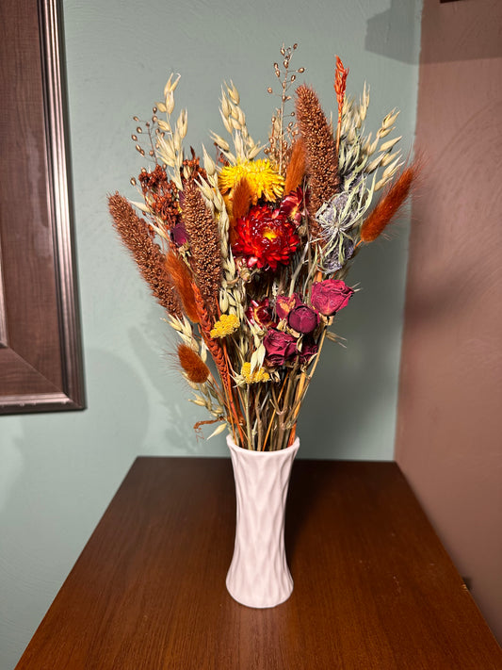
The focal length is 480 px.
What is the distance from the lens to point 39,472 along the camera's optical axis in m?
1.15

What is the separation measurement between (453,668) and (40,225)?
104cm

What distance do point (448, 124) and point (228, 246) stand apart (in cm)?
54

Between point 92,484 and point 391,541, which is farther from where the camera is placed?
point 92,484

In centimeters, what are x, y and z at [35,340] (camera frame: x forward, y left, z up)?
(106, 47, -1)

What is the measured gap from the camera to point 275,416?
2.21 feet

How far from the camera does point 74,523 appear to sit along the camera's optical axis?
3.85 ft

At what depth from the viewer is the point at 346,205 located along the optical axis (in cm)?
57

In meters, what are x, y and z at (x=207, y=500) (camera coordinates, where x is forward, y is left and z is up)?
(0.98, 0.09, -0.34)

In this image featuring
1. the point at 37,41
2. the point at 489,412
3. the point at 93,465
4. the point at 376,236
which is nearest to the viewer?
the point at 376,236

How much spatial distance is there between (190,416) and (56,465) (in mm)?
341

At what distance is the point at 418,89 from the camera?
1.00 m

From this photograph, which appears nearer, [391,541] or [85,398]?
[391,541]

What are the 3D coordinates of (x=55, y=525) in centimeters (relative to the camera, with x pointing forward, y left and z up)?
(117, 47, -46)

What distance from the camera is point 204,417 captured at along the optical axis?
113cm

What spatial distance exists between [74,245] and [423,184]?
0.74 m

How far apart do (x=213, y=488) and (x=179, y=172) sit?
0.68m

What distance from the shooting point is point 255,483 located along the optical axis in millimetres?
675

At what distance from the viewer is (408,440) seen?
108cm

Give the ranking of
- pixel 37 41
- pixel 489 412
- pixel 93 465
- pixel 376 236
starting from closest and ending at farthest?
1. pixel 376 236
2. pixel 489 412
3. pixel 37 41
4. pixel 93 465

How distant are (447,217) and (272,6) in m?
0.55

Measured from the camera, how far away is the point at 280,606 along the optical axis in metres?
0.71
